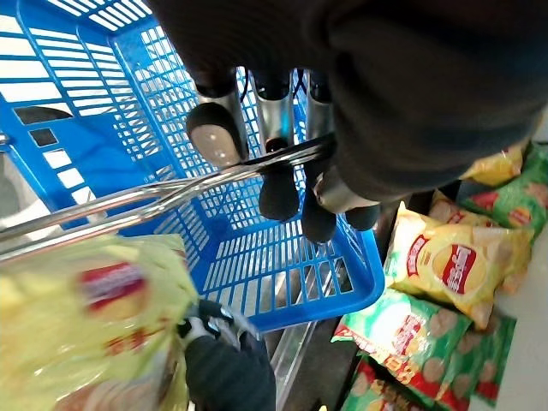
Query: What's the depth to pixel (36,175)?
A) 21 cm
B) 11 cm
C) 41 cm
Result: A
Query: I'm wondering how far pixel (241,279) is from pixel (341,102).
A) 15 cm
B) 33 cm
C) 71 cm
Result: B
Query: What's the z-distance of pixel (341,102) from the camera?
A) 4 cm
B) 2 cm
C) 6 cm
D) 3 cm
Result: C
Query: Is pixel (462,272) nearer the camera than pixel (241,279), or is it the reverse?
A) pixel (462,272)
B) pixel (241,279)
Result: B
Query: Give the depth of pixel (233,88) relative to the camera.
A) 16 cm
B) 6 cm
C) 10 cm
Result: C
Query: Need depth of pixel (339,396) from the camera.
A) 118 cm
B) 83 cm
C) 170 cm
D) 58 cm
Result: D
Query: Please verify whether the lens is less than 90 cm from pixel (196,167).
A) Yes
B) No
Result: A
